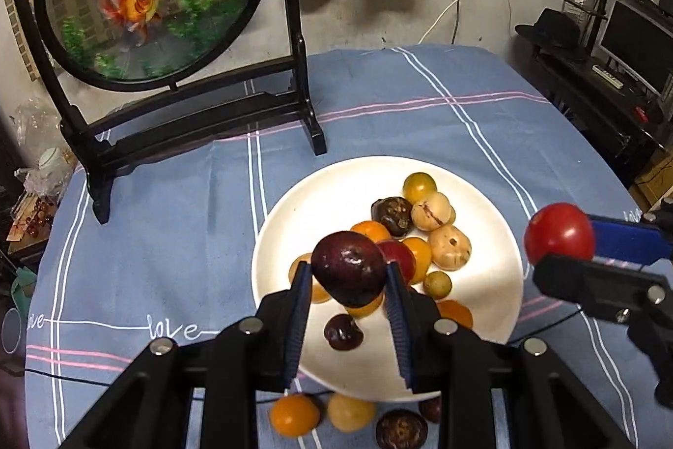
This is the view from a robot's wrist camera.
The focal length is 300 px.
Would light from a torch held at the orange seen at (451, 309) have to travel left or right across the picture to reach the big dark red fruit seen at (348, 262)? left
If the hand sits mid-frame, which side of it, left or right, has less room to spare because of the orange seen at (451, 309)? right
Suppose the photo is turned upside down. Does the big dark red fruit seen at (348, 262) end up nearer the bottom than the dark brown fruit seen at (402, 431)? yes
